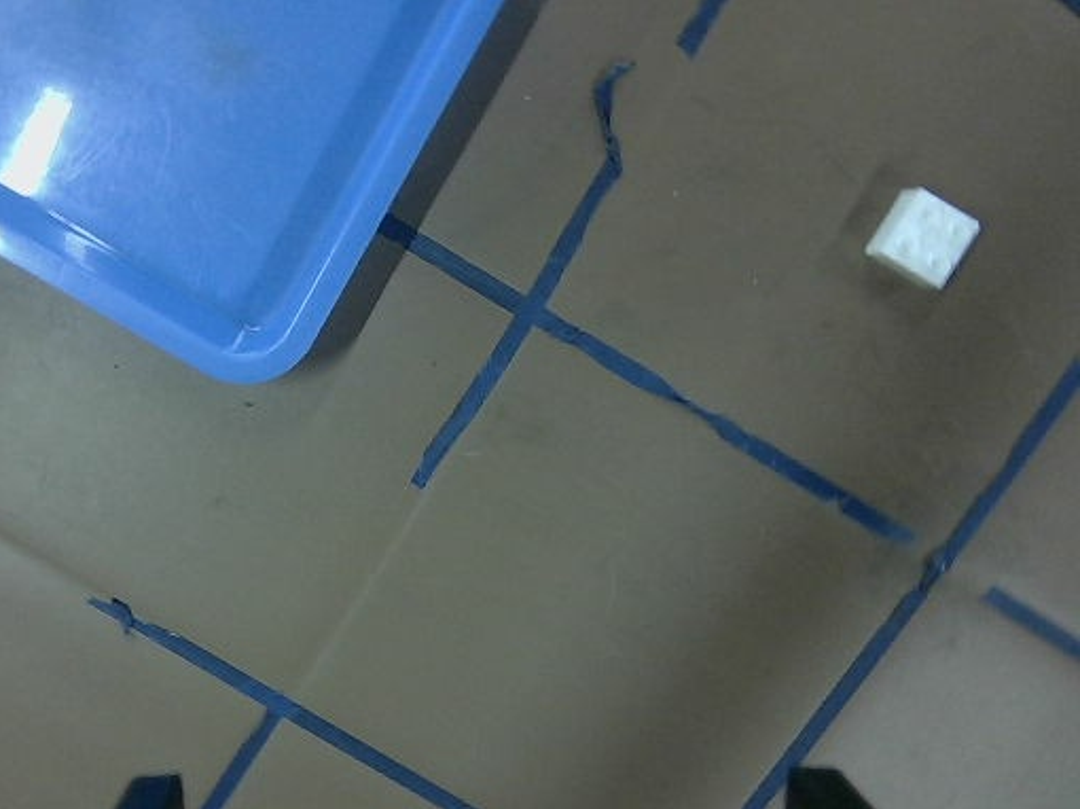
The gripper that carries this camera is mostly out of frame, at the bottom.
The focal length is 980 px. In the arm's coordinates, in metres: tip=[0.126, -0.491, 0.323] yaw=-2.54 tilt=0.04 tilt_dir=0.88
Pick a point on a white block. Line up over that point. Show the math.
White block: at (926, 236)
Where the gripper would land: (458, 474)
Offset right in the picture ≈ 0.208 m
Offset up in the picture ≈ 0.107 m
Picture right, in the arm's axes = (cos(yaw), sin(yaw)) = (cos(-2.54), sin(-2.54)) = (-0.824, -0.566)
Picture up, in the arm's axes = (-sin(yaw), cos(yaw)) = (0.566, -0.824)
Move = offset right × picture right + offset up × picture up = 0.208 × (-0.824, -0.566) + 0.107 × (0.566, -0.824) = (-0.111, -0.206) m
Target = tip + move = (0.126, -0.491) + (-0.111, -0.206) = (0.015, -0.697) m
Length of the move = √((-0.111)² + (-0.206)²) = 0.234 m
Lined up to begin with (within 0.02 m)? 0.234 ≥ 0.02, so no
